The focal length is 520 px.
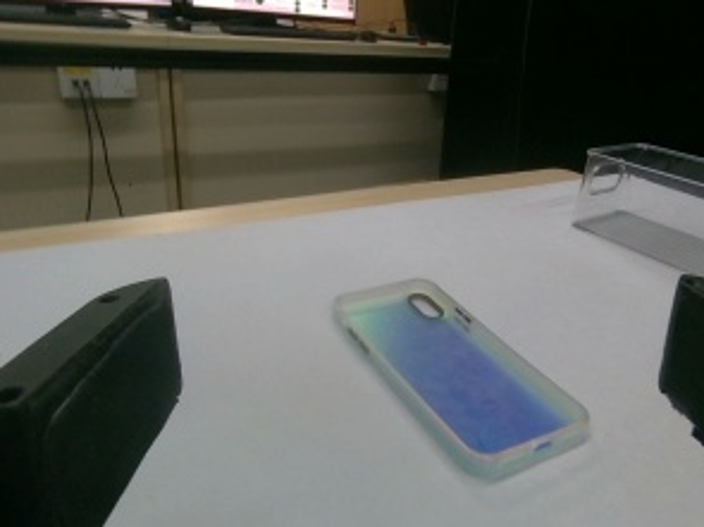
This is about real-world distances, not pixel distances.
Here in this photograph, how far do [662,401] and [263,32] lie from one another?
161.9 cm

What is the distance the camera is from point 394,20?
2.12 m

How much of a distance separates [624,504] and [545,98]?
50.39 inches

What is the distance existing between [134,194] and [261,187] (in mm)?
385

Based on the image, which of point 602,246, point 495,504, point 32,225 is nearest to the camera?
point 495,504

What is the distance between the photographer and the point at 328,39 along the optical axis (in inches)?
67.26

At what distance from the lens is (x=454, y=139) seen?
151.5 centimetres

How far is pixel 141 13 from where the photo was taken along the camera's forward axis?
1592mm

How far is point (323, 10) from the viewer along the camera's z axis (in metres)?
1.82

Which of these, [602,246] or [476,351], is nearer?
[476,351]

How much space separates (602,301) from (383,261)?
16.0 cm

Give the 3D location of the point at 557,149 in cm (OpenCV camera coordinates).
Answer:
(52.7, -29.4, 130.9)

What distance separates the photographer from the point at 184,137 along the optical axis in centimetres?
148.0

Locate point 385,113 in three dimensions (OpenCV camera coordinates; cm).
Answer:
(11.9, -52.8, 181.6)

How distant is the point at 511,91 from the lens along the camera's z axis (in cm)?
136.9

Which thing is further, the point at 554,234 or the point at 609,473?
the point at 554,234

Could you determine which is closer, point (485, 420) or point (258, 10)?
point (485, 420)

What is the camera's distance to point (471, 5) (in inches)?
52.90

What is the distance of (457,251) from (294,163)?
1351 mm

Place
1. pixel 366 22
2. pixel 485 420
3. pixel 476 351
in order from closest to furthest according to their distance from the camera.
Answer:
pixel 485 420
pixel 476 351
pixel 366 22

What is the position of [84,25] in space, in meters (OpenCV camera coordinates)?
(-0.716, -0.641, 1.407)

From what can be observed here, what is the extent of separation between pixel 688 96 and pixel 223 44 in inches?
37.36

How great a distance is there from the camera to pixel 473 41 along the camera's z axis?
137.8cm
